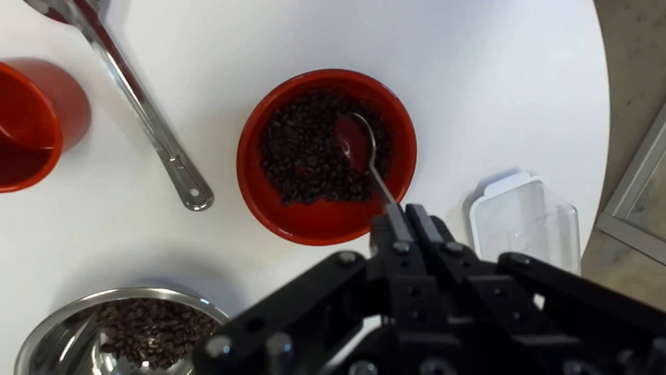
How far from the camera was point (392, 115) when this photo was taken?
340 millimetres

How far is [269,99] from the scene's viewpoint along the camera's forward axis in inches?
12.16

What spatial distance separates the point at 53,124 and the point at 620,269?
79.58 inches

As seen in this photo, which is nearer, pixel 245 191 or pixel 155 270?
pixel 245 191

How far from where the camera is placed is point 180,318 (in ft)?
1.332

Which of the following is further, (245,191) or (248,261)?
(248,261)

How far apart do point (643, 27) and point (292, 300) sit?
1757mm

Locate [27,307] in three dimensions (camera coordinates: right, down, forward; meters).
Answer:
(-0.302, 0.119, 0.379)

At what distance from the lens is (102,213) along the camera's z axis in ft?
1.189

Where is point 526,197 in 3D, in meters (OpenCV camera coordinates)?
(0.228, 0.012, 0.450)

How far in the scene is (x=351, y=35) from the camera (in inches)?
13.87

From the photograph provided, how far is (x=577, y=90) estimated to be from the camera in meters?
0.421

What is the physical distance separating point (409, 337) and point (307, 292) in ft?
0.107

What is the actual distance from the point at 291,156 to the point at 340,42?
11.5 cm

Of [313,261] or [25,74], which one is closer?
[25,74]

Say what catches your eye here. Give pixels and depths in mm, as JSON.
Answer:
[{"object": "red bowl", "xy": [317, 225], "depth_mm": 375}, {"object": "silver spoon", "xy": [356, 143], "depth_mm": 279}]

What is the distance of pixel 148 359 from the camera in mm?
420

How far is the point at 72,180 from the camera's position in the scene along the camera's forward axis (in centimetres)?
34.7
